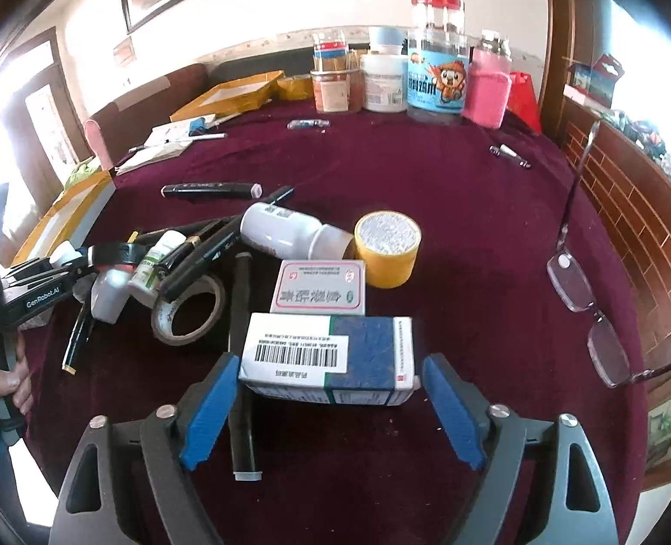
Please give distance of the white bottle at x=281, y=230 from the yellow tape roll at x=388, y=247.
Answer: About 7 cm
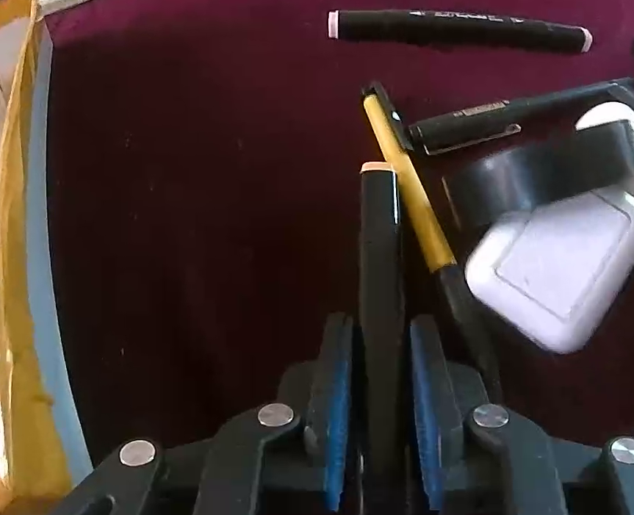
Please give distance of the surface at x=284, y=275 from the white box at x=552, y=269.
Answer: About 8 cm
